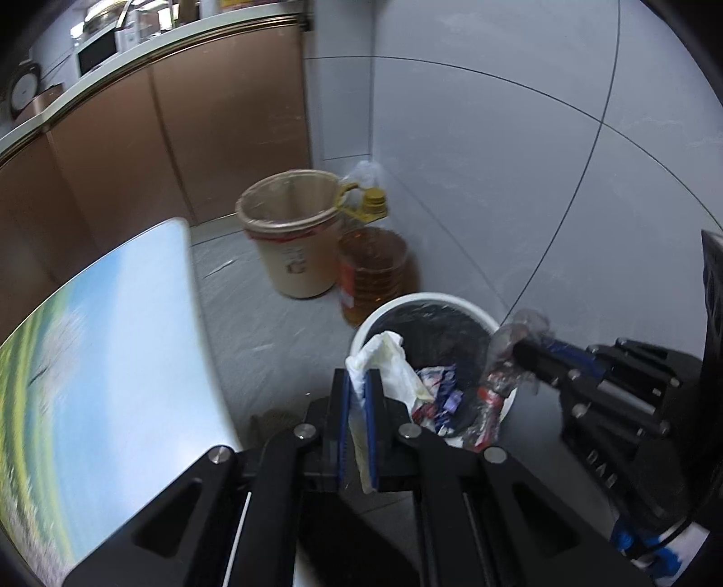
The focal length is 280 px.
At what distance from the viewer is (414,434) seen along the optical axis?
0.255ft

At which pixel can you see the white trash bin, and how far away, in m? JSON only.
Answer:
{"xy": [429, 300], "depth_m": 0.439}

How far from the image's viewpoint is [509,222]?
1.073 ft

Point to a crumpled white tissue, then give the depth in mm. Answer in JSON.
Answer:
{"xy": [384, 361], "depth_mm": 142}

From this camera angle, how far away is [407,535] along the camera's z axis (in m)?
0.409

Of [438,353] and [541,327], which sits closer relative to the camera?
[541,327]

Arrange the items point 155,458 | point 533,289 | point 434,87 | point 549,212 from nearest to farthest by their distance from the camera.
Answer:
1. point 155,458
2. point 549,212
3. point 533,289
4. point 434,87

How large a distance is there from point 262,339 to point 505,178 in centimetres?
64.4

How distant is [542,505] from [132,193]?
110.4 cm

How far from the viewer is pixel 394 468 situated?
6.9 cm

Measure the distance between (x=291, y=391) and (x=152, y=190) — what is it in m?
0.802

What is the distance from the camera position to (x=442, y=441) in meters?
0.075

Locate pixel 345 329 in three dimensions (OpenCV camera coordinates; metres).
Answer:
(-0.030, 0.066, 0.711)

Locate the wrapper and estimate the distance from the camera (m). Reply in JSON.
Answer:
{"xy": [501, 365], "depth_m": 0.174}

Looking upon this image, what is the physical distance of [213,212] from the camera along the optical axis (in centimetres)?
86.0

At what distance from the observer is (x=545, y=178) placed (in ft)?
0.795

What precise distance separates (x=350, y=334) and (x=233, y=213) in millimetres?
623

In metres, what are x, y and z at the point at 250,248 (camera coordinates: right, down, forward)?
(-0.374, -0.196, 0.908)

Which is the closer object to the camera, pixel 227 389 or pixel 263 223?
pixel 263 223

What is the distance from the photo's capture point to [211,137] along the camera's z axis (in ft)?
2.150

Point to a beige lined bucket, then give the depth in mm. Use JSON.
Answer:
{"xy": [293, 235], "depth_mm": 557}
